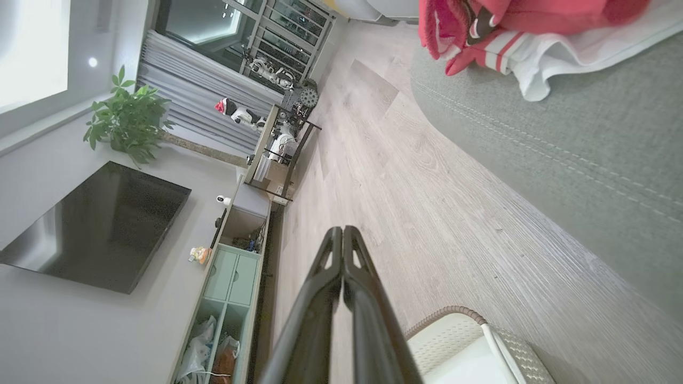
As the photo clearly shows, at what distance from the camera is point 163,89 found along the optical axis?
3.482 metres

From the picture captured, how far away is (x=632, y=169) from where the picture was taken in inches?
7.12

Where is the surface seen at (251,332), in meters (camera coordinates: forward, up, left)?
(1.545, -0.820, 0.524)

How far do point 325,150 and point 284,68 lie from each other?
75.00 inches

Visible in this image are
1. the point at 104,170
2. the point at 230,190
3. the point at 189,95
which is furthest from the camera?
the point at 189,95

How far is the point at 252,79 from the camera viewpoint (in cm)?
364.9

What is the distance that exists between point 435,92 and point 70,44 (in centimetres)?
396.6

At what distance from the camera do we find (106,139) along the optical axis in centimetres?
269.7

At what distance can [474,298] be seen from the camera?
21.91 inches

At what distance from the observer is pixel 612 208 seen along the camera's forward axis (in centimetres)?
19.7

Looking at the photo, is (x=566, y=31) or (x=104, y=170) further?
(x=104, y=170)

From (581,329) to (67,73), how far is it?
421.7cm

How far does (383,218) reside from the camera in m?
0.982

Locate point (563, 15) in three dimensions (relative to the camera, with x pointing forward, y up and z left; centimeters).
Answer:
(20.6, 14.3, -17.9)

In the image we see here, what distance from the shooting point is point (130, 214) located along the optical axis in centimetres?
209.2

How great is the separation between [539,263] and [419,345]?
0.263 metres

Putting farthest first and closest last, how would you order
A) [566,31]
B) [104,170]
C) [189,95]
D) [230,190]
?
[189,95], [230,190], [104,170], [566,31]

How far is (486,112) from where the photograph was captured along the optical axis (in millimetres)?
316

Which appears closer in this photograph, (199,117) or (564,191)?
(564,191)

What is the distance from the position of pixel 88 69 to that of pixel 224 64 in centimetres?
152.2

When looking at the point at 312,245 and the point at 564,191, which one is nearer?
the point at 564,191

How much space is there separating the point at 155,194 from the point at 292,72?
2156 mm

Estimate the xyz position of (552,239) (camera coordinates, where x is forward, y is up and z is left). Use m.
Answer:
(0.466, -0.084, -0.376)
